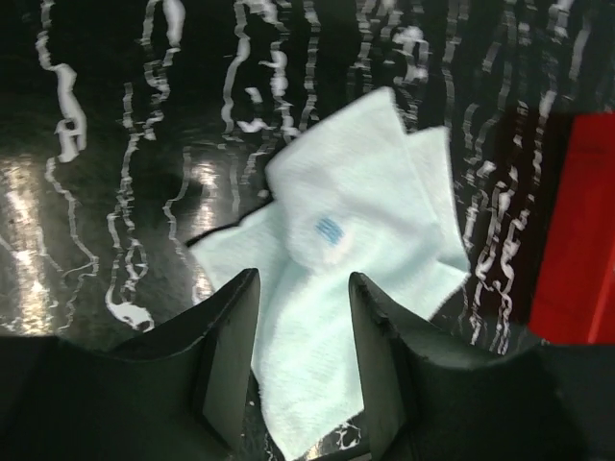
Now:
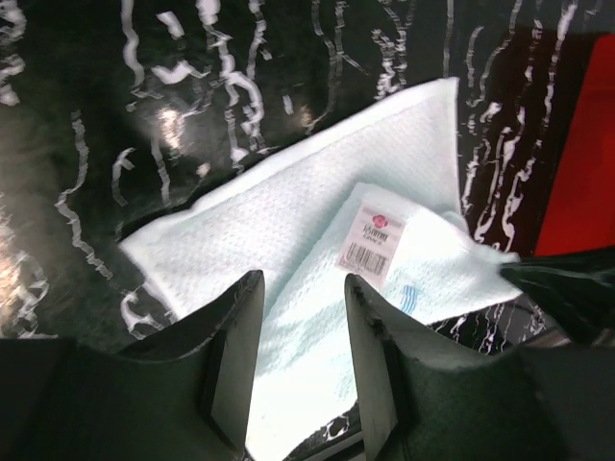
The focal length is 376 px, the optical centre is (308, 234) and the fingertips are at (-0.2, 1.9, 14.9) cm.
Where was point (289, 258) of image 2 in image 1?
[310, 267]
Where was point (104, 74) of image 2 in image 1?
[207, 124]
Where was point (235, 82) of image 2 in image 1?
[292, 134]
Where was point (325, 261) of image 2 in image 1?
[338, 270]
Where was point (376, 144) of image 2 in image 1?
[382, 175]
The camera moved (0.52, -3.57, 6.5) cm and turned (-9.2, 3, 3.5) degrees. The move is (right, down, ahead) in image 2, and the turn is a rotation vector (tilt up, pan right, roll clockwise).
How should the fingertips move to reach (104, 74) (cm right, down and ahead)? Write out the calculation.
Match in image 1: (207, 124)
Lens distortion: small
Without the rotation = (207, 124) rotated by (9.2, -3, -3.5) degrees = (169, 60)
Shift in x = 169 - 104 = 65 px
Pixels from centre = 169 - 308 = -139 px
Depth = (focal length · move right - pixels from centre · move ahead) / shift = (376 · 0.52 - (-139) · 6.5) / 65 = (195.52 - (-903.5)) / 65 = 1099.02 / 65 = 16.9 cm
Right of the camera ≈ -9.3 cm
Down from the camera ≈ -7.3 cm
Offset = (right, down, depth) - fingertips = (-9.3, -7.3, 16.9) - (-0.2, 1.9, 14.9) = (-9.1, -9.2, 2.0) cm
If I closed now, would that point be between the fingertips? no
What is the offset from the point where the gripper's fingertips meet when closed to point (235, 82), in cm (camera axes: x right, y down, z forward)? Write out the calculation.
Match in image 1: (292, 134)
Lens distortion: small
Without the rotation = (292, 134) rotated by (9.2, -3, -3.5) degrees = (262, 67)
Shift in x = 262 - 235 = 27 px
Pixels from centre = 262 - 308 = -46 px
Depth = (focal length · move right - pixels from centre · move ahead) / shift = (376 · 0.52 - (-46) · 6.5) / 27 = (195.52 - (-299)) / 27 = 494.52 / 27 = 18.3 cm
Right of the camera = (x - centre x) · depth / focal length = (235 - 308) · 18.3 / 376 = -3.6 cm
Down from the camera = (y - centre y) · depth / focal length = (82 - 234) · 18.3 / 376 = -7.4 cm
Offset = (right, down, depth) - fingertips = (-3.6, -7.4, 18.3) - (-0.2, 1.9, 14.9) = (-3.4, -9.3, 3.4) cm
If I closed now, would that point be between the fingertips? no
